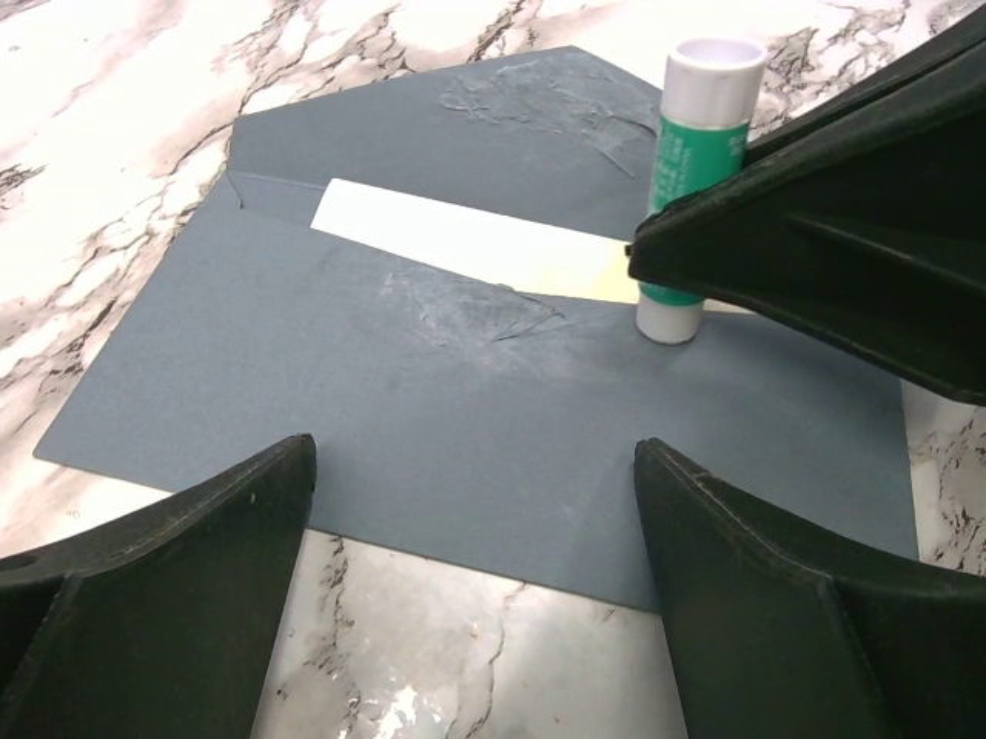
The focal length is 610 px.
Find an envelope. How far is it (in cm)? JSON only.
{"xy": [478, 404], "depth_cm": 16.2}
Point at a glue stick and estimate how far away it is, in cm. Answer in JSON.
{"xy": [714, 76], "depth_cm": 11.6}
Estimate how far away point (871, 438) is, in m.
0.16
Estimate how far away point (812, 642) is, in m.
0.07
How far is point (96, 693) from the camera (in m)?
0.07
